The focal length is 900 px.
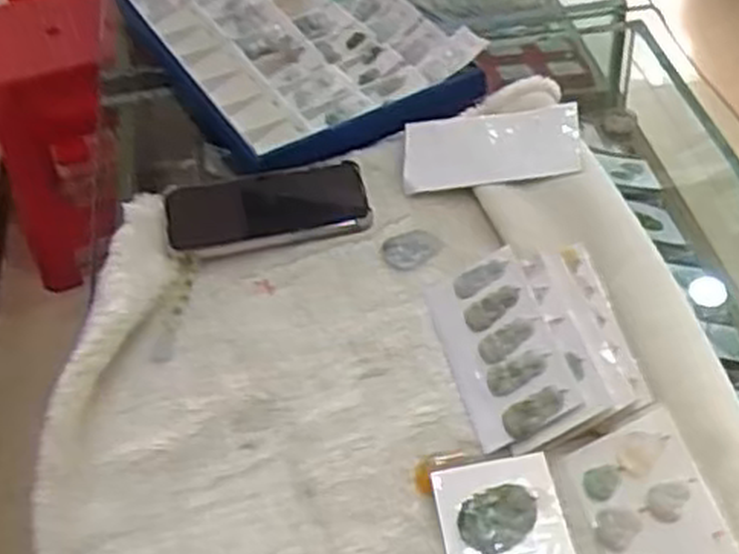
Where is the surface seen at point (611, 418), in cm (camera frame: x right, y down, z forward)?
(16.3, 9.7, 59.5)

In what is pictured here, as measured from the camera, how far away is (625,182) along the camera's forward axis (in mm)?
916

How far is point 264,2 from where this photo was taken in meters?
0.971

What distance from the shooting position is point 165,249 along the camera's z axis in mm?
747

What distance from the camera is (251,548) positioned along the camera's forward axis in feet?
1.930

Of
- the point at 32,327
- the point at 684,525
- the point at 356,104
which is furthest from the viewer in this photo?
the point at 32,327

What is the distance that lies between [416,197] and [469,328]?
6.21 inches

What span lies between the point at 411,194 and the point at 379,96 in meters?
0.121

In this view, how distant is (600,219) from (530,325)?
0.407 feet

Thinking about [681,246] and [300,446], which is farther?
[681,246]

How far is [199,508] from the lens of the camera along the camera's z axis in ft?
2.002

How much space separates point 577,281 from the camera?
674mm

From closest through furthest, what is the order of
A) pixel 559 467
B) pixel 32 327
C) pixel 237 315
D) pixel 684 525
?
pixel 684 525 < pixel 559 467 < pixel 237 315 < pixel 32 327

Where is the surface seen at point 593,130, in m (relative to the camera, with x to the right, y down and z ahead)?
(0.259, -0.171, 1.016)

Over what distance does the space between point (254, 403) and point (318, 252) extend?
0.149 meters

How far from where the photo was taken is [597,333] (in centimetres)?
63.7

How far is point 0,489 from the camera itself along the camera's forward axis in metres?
1.649

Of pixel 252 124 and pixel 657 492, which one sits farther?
pixel 252 124

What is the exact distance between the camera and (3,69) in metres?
1.811

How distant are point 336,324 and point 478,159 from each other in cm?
19.5

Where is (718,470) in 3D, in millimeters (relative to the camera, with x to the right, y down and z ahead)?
(216, 122, 537)

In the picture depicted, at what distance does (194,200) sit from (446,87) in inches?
10.04

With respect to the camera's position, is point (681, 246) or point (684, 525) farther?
point (681, 246)
